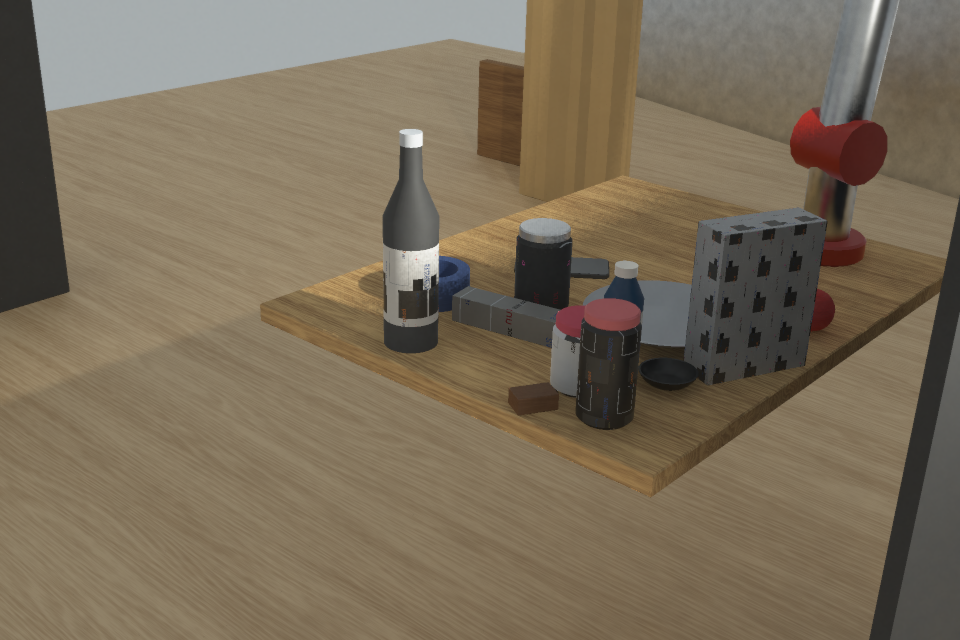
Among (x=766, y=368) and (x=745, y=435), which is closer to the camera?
(x=766, y=368)

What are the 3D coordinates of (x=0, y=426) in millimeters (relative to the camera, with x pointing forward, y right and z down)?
(2855, -1192, 265)

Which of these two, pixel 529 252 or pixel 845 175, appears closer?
pixel 529 252

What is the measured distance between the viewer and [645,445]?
4.481ft

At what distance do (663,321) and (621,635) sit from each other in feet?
2.56

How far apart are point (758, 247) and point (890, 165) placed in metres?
3.87

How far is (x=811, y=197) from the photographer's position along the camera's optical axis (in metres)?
1.92

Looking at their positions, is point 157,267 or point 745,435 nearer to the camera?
point 745,435

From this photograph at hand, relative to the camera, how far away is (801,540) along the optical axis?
249.1cm

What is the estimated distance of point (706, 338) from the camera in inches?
58.91

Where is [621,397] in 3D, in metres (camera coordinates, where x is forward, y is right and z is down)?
(1.376, 0.169, 0.093)

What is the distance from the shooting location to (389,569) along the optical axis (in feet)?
7.75

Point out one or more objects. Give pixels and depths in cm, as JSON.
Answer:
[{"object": "bowl", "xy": [668, 373], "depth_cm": 153.1}, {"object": "jar", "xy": [608, 363], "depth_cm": 135.4}]

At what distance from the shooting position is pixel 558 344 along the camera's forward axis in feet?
4.77

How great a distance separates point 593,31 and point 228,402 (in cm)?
204.6

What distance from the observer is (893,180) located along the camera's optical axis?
16.322 feet

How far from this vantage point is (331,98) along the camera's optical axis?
20.004 feet

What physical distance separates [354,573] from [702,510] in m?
0.80
